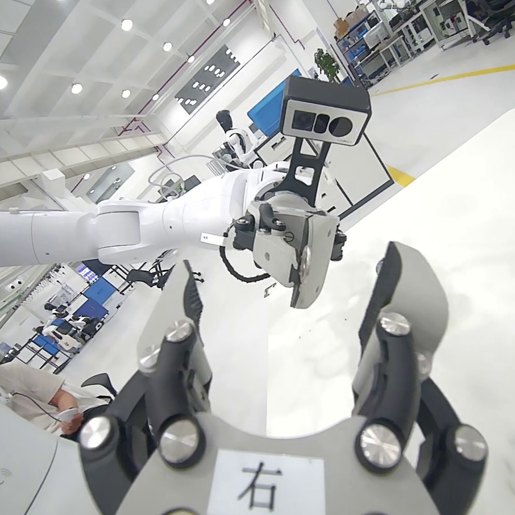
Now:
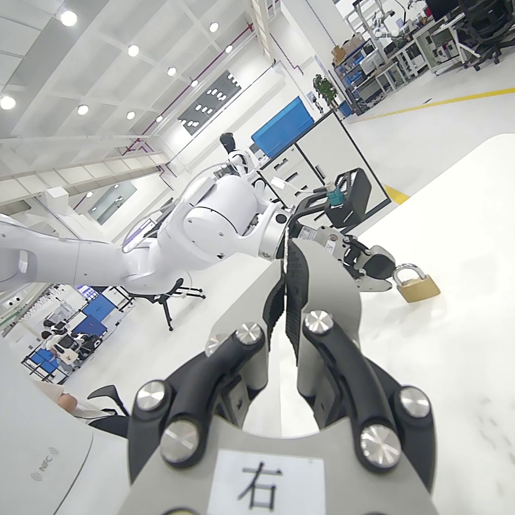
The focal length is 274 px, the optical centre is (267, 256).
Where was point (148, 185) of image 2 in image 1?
[145, 166]
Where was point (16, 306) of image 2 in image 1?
[18, 289]
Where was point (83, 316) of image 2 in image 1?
[84, 299]
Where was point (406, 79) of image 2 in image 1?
[412, 54]
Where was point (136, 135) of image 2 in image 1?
[132, 114]
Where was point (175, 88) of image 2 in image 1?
[172, 64]
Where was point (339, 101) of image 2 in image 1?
[341, 77]
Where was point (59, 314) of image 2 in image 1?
[62, 296]
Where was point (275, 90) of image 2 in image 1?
[276, 65]
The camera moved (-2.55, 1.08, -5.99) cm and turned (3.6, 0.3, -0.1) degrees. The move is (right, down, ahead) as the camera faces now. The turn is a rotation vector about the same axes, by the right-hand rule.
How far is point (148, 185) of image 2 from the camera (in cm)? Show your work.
In image 1: (145, 166)
Lens distortion: small
Without the rotation = (145, 166) rotated by (-3.6, -0.3, 0.1) degrees = (146, 184)
Disparity in x = 146 - 148 = -2 px, too small to triangulate
Depth by eye ~ 580.6 cm
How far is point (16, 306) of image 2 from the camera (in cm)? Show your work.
In image 1: (18, 289)
Lens distortion: too large to triangulate
Depth by eye ~ 453.2 cm
